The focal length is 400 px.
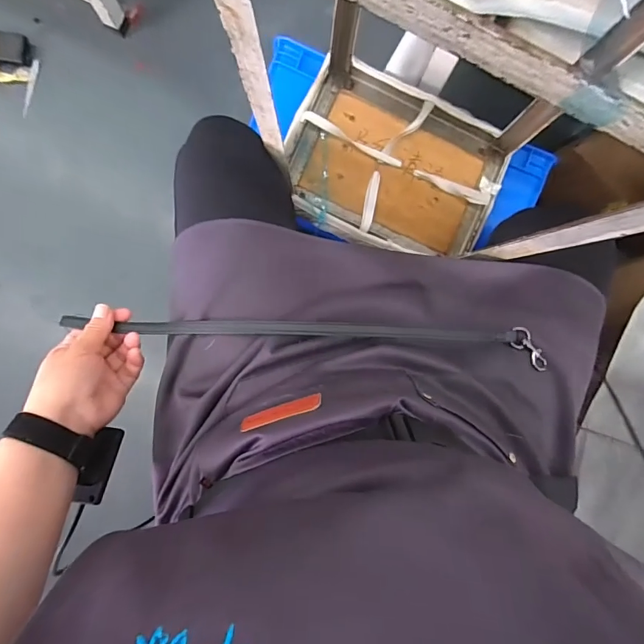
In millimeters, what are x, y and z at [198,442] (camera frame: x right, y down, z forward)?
(-113, 111, 365)

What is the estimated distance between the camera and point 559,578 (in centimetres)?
15.1

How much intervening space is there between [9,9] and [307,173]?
3.296 ft

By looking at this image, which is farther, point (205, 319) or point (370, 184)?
point (370, 184)

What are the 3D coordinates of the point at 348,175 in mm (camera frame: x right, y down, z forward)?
(45, -246, 673)

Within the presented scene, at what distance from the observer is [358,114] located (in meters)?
0.681

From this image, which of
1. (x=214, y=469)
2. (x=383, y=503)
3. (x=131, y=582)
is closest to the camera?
(x=131, y=582)

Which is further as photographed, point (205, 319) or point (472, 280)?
point (472, 280)

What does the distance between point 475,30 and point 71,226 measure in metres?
1.162

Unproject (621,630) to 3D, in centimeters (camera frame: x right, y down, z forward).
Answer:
(11.0, 11.3, 14.2)

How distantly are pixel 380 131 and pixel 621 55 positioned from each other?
1.097ft

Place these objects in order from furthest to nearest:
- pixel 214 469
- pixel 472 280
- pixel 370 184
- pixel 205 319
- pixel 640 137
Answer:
pixel 370 184 > pixel 472 280 > pixel 205 319 > pixel 214 469 > pixel 640 137

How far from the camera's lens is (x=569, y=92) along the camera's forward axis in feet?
0.639

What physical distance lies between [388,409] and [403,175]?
19.16 inches

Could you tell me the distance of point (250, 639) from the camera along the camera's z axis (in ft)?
0.388

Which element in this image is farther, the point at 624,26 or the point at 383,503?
the point at 624,26

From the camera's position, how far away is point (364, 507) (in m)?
0.175

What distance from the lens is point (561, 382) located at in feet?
1.345

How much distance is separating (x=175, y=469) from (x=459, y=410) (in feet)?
0.923

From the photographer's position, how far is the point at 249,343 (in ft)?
1.254

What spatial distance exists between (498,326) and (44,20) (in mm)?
1343

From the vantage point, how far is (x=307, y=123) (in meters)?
0.657

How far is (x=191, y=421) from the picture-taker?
37.3cm
